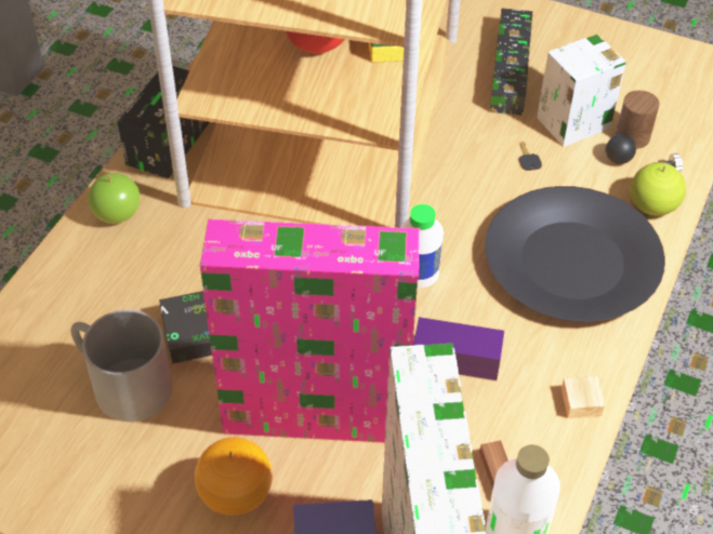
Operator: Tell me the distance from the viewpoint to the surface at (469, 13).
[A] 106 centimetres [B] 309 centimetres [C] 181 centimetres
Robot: C
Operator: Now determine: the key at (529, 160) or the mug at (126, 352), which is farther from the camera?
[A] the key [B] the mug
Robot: A
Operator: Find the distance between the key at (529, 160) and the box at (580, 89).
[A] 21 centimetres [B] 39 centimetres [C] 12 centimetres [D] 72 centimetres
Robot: C
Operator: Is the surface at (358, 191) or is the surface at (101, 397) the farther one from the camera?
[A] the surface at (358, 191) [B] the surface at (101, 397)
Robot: A
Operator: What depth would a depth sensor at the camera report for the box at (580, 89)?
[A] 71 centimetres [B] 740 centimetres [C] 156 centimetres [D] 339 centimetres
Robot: C
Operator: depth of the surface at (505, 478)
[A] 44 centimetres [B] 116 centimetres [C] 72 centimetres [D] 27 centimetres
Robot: B
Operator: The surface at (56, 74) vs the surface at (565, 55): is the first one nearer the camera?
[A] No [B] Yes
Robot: A
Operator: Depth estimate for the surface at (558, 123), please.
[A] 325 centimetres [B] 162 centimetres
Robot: B
